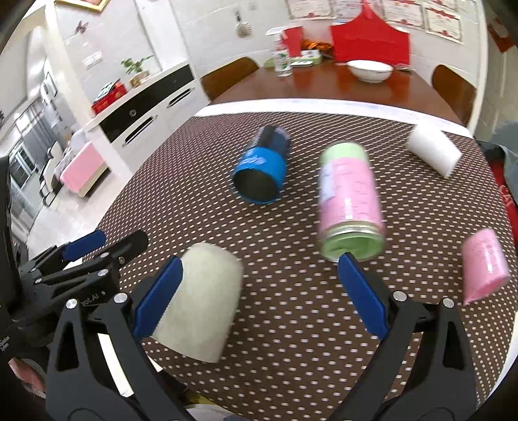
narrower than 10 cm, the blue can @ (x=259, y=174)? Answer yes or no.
Yes.

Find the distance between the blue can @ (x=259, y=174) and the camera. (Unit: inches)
The blue can @ (x=259, y=174) sits about 9.6 in away.

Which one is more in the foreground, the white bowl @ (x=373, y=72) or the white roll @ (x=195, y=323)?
The white roll, I think.

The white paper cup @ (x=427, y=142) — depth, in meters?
Depth: 0.219 m.

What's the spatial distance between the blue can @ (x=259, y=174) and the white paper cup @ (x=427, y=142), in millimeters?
The distance is about 268 mm.

